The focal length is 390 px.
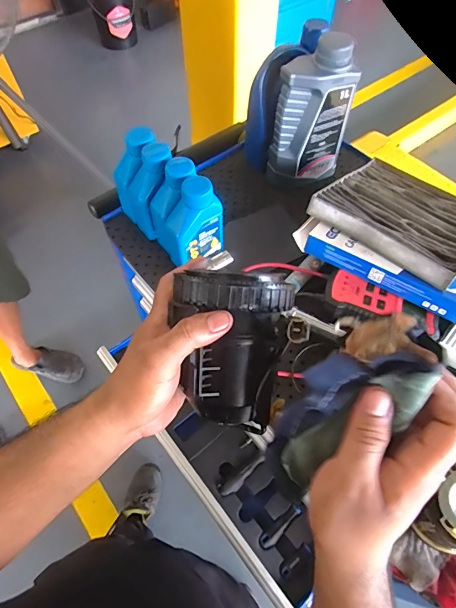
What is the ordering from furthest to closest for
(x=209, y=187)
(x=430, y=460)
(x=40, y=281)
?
1. (x=40, y=281)
2. (x=209, y=187)
3. (x=430, y=460)

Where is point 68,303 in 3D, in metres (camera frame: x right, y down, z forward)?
(-0.775, -0.001, 1.902)

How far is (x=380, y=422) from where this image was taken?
0.237 m

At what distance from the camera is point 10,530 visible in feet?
0.940

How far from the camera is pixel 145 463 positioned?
131.8cm

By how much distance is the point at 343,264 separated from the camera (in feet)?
1.782

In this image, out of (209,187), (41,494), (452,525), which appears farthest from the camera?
(209,187)

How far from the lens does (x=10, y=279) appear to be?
1.136m

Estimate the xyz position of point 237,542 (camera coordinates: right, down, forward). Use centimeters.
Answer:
(1.5, 40.1, 65.6)

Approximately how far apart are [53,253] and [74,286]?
7.63 inches

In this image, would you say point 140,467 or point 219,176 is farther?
point 140,467

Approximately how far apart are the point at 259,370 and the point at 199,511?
1146 mm

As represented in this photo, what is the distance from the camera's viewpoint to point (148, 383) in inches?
10.66

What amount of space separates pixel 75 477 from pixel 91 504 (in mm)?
1148

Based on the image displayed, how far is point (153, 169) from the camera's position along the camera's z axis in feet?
1.805

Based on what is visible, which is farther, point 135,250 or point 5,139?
point 5,139

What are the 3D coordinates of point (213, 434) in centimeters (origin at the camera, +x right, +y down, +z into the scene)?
(-2.8, 26.0, 77.6)

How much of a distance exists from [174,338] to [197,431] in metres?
0.574

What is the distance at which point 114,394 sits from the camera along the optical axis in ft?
0.931

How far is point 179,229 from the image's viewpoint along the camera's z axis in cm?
53.1

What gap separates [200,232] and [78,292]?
1553 mm

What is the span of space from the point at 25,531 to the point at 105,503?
1.100 m
